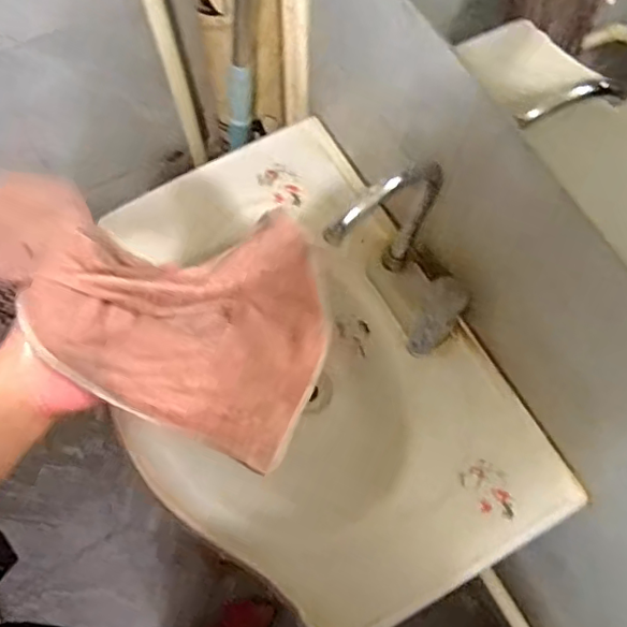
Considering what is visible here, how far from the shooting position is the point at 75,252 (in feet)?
1.381

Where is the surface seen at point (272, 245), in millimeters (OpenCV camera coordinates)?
(-33, -53, 497)

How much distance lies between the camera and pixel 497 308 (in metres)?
0.689

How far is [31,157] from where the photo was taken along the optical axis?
0.933 metres

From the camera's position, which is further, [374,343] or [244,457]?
[374,343]

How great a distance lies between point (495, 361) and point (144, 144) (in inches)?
26.33

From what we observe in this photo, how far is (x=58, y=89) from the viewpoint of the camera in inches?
34.94

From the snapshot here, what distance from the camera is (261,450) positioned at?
484mm

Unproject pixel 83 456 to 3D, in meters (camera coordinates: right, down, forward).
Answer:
(-0.537, 0.335, 1.417)

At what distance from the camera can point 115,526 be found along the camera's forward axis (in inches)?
55.70

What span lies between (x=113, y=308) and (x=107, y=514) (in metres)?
1.133

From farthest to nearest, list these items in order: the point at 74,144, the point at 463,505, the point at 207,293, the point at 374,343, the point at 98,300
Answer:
the point at 74,144 → the point at 374,343 → the point at 463,505 → the point at 207,293 → the point at 98,300

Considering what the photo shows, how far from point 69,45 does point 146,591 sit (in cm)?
105.9

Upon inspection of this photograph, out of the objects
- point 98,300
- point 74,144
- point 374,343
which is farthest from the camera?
point 74,144

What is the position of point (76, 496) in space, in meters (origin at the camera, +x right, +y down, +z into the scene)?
(-0.550, 0.425, 1.404)

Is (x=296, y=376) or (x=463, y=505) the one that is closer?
(x=296, y=376)

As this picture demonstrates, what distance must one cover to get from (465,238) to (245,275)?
0.916 feet

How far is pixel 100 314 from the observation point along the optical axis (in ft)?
1.392

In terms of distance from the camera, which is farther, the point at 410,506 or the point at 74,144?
the point at 74,144

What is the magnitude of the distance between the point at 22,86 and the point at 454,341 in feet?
2.161

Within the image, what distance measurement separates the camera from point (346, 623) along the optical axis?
634 mm

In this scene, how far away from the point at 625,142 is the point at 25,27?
732mm

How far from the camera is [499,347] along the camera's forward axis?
28.43 inches
